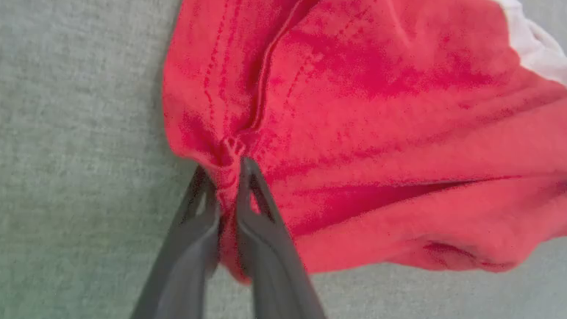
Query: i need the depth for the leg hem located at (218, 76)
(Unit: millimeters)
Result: Its depth is about 111 millimeters.
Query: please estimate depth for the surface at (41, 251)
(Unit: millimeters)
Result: I'd estimate 86 millimeters.
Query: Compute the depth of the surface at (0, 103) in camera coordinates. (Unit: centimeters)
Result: I'd say 7.5 centimeters.
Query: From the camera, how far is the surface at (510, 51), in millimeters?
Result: Looks like 198 millimeters.
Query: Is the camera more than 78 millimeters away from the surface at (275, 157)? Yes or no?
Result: Yes
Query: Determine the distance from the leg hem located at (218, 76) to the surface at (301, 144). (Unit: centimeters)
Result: Around 3.9 centimeters, point to point.
